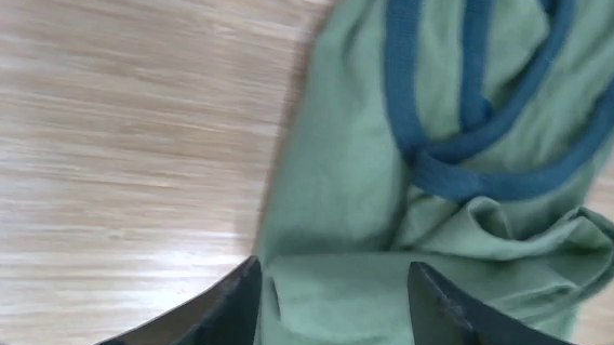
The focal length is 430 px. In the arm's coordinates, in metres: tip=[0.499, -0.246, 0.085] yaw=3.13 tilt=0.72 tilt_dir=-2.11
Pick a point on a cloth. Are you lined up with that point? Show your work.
Cloth: at (469, 97)
Where the gripper would land if it went straight down: (289, 223)
Offset right in the picture: about 0.094 m
Offset up in the picture: about 0.057 m
Picture right, in the arm's axes = (cos(yaw), sin(yaw)) = (cos(3.13), sin(3.13)) = (-1.000, 0.012)
Picture up, in the arm's axes = (-sin(yaw), cos(yaw)) = (-0.012, -1.000)
Move = offset right * picture right + offset up * picture up = 0.094 * (-1.000, 0.012) + 0.057 * (-0.012, -1.000) = (-0.095, -0.056) m
New position = tip + move = (0.499, -0.246) + (-0.095, -0.056) = (0.404, -0.302) m
Distance to move = sqrt((-0.095)^2 + (-0.056)^2) = 0.110 m
Lined up (within 0.02 m)? 0.110 >= 0.02, so no
